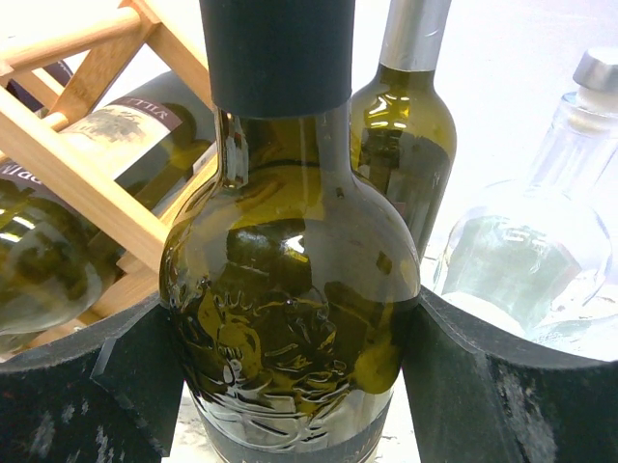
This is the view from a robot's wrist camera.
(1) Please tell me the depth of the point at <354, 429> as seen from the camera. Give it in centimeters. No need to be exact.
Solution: 11 centimeters
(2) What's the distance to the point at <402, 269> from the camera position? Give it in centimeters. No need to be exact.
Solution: 9 centimeters
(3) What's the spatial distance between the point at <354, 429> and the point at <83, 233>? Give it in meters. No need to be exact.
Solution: 0.14 meters
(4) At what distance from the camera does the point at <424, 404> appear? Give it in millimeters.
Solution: 111 millimeters
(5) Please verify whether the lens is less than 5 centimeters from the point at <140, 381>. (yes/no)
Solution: no
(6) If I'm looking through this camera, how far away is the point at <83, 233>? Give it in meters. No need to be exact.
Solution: 0.17 meters
